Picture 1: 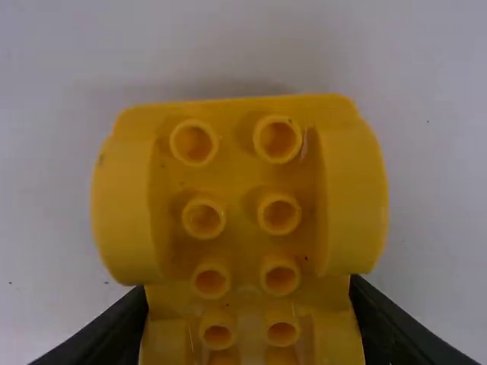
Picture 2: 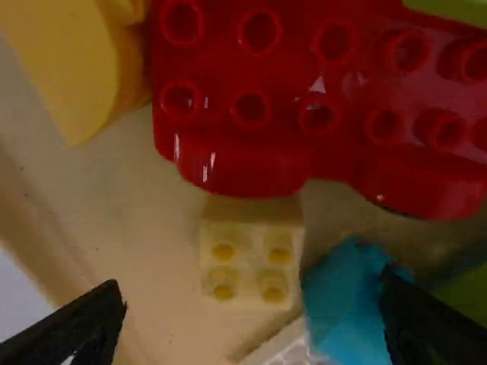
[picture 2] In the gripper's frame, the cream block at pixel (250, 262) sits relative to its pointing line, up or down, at 0.9 centimeters up.
